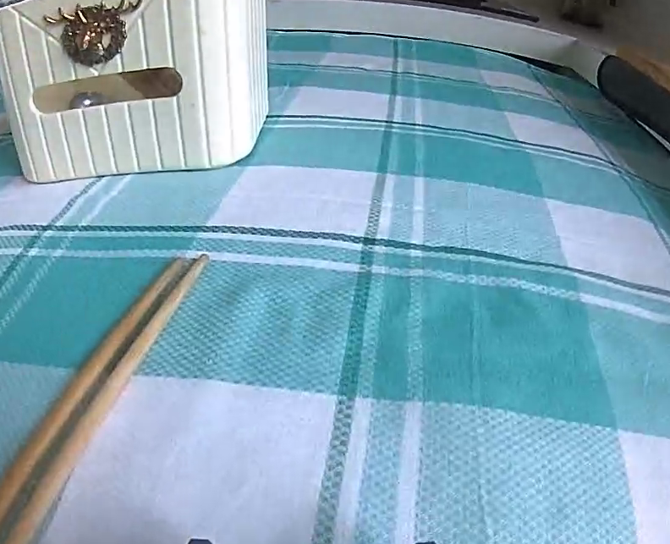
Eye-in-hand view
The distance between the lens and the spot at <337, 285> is 0.215 m.
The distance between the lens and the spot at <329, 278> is 0.219 m.
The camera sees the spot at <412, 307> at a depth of 0.206 m.
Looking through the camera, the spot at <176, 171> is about 0.308 m away.
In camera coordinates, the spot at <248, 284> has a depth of 0.212 m.
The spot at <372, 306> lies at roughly 0.205 m from the camera.
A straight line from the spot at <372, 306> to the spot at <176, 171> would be 0.170 m long.
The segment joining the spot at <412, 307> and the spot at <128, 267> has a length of 0.126 m.
